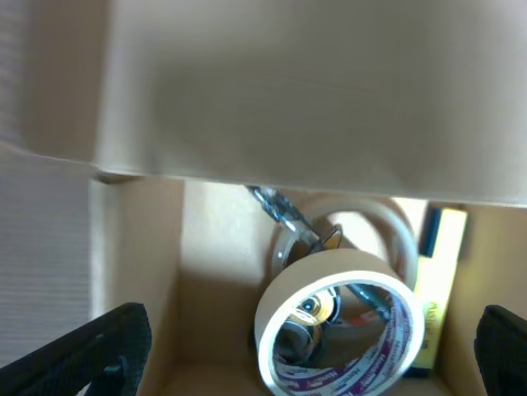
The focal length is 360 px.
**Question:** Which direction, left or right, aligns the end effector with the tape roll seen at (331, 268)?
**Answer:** Looks like right.

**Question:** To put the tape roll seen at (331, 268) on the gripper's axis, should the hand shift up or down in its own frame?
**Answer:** For pointing at the tape roll seen at (331, 268), the required vertical shift in the gripper's own frame is down.

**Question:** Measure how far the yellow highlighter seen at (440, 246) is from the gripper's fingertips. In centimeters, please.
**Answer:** Looks like 15.4 cm.

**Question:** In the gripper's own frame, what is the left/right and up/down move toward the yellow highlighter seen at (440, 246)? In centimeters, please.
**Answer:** Move the gripper 8.2 cm right and 5.4 cm down.

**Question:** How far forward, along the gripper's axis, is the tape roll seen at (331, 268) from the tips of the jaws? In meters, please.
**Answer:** 0.072 m in the pointing direction.

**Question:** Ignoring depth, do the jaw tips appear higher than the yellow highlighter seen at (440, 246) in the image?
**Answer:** No.

